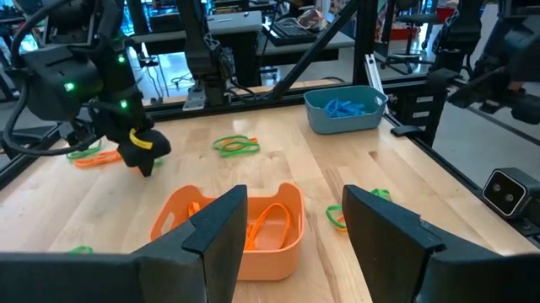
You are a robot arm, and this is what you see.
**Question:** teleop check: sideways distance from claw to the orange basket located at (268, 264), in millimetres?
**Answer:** 14 mm left

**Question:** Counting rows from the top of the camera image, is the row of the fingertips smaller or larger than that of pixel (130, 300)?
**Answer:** smaller

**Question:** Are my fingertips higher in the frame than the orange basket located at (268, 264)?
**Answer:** yes

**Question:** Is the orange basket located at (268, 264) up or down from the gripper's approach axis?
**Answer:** down

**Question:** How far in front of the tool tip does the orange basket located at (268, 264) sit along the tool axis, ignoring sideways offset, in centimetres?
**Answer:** 10.8 cm

